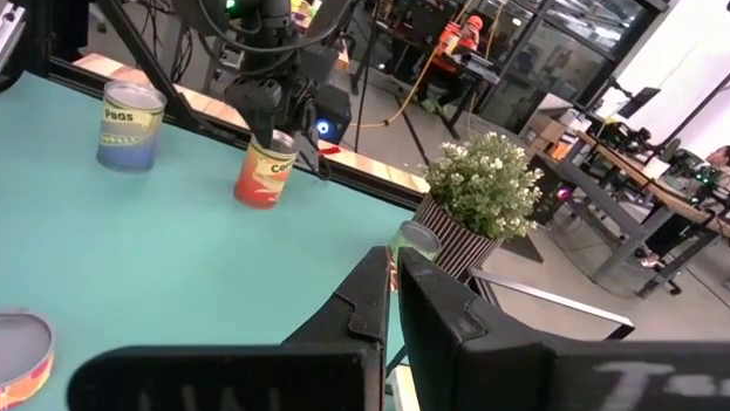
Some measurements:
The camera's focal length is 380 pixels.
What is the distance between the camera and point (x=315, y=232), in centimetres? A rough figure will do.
The camera is 57 cm from point (x=315, y=232).
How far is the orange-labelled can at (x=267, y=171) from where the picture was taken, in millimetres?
The depth is 522 mm.
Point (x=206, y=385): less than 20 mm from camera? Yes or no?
no
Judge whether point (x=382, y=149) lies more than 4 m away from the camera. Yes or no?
no
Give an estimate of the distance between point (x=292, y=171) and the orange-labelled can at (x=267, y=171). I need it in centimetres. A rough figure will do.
Roughly 16 cm in a straight line.
